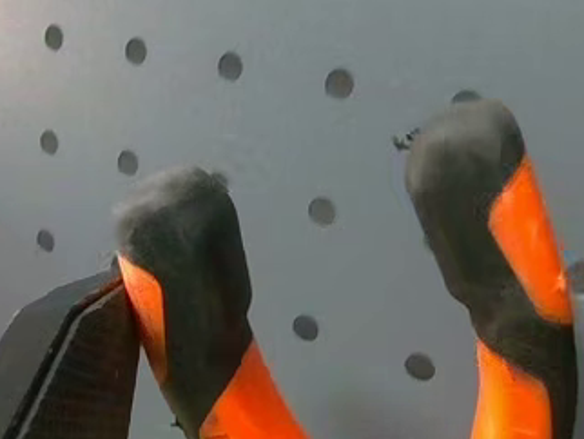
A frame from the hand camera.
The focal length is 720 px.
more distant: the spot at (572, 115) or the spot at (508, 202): spot at (572, 115)
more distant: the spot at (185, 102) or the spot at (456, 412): spot at (185, 102)
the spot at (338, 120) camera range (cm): 13
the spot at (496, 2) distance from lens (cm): 11
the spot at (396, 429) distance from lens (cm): 13
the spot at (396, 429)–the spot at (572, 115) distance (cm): 6
